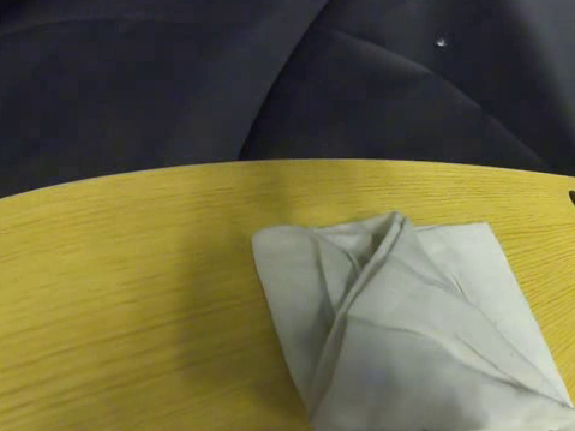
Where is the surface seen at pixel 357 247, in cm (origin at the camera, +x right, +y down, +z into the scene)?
(3.1, 1.6, 16.8)

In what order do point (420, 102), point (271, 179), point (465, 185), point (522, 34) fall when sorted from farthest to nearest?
point (420, 102) → point (522, 34) → point (465, 185) → point (271, 179)

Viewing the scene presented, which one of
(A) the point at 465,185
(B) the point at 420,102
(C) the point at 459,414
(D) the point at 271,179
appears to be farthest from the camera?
(B) the point at 420,102

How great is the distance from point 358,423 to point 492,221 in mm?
186

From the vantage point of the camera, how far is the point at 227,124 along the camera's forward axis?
513 mm

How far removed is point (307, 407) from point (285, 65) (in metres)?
0.485

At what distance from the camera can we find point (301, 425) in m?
0.118

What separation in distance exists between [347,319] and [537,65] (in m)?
0.499

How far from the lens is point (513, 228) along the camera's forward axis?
9.65 inches

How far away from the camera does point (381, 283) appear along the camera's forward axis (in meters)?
0.153

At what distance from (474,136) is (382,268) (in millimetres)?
490

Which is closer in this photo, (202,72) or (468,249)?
(468,249)

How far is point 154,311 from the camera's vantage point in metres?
0.126

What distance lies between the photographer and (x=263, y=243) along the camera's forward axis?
0.508 ft

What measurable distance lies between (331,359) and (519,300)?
13.9 cm

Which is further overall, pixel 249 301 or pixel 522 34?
pixel 522 34

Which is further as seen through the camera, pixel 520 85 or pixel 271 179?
pixel 520 85

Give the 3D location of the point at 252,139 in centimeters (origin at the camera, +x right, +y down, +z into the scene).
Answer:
(-5.8, -12.7, 56.6)

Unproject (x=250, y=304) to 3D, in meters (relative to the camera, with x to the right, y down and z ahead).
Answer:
(-0.015, 0.036, 0.141)

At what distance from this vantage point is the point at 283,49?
45.6 cm

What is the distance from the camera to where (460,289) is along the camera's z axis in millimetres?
180

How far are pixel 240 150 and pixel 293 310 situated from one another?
45.0 cm

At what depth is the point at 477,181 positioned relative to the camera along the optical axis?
0.258 m
